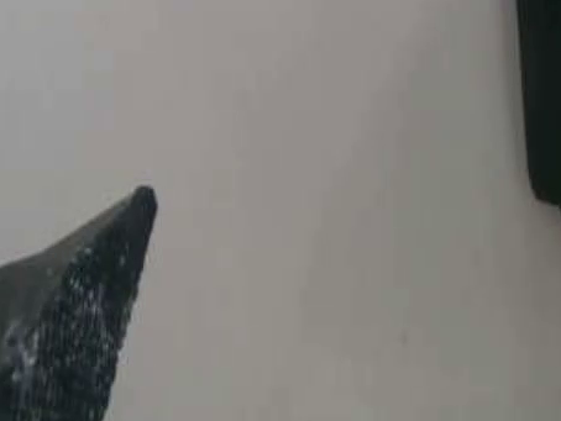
Seen from the camera, point (273,417) lies at a depth of 515 mm.
Looking at point (157,400) and point (226,138), the camera sits closer to point (226,138).
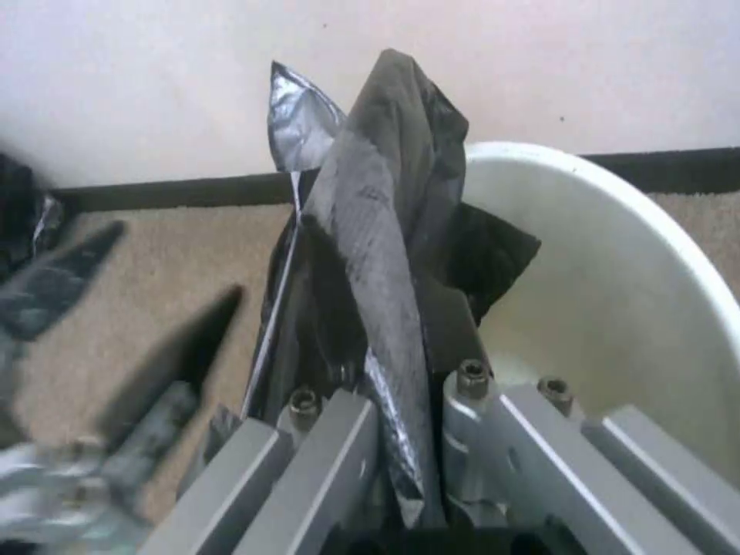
Seen from the camera, point (21,212) lies at a depth of 481 mm.
Looking at point (535,135) and point (523,57), the camera sits closer to point (523,57).
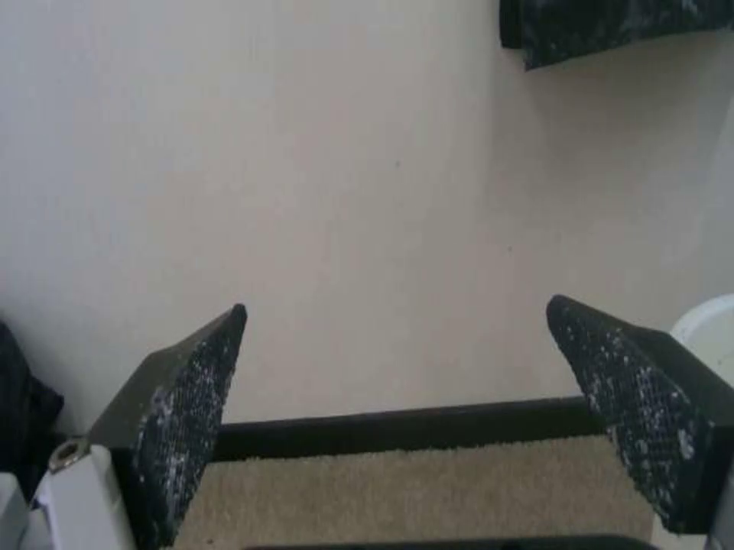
Seen from the camera, point (590,71) lies at a depth of 393 mm.
Looking at point (222,137) and point (453,283), the camera sits closer to point (222,137).
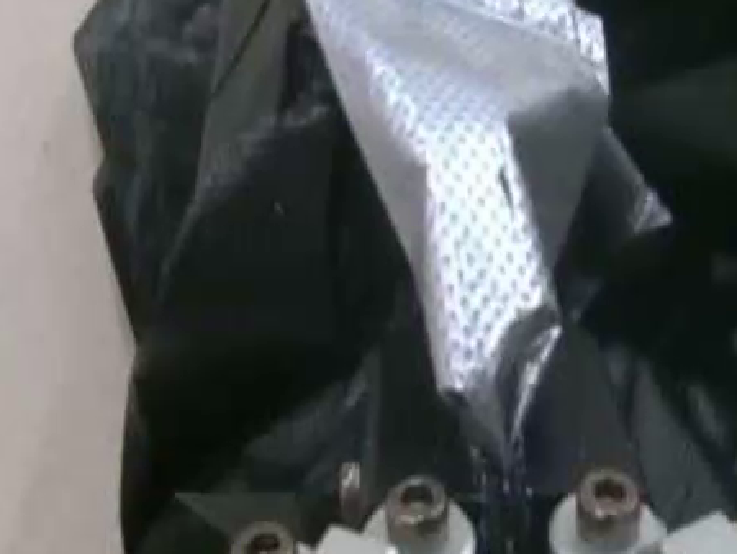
Seen from the camera, point (235,99) lies at a depth of 155 mm.
Looking at point (736,64) and point (405,423), the camera sits closer to point (405,423).
